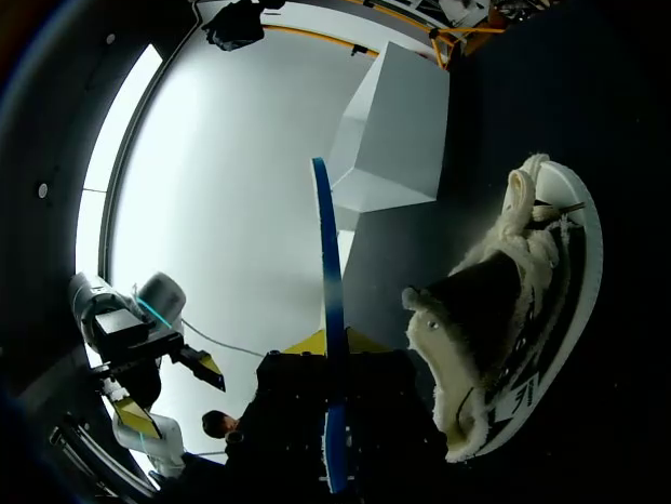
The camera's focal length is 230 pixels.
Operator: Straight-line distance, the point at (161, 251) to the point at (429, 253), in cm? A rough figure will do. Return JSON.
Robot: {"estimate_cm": 170}
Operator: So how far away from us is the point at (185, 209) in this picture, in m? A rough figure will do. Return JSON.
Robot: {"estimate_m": 1.29}
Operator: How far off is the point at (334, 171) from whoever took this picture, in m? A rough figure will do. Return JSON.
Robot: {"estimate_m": 0.63}
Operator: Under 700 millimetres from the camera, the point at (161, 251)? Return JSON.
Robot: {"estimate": false}
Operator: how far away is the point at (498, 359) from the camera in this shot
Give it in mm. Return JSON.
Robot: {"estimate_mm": 78}
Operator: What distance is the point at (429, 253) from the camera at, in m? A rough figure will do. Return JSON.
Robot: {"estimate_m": 0.32}
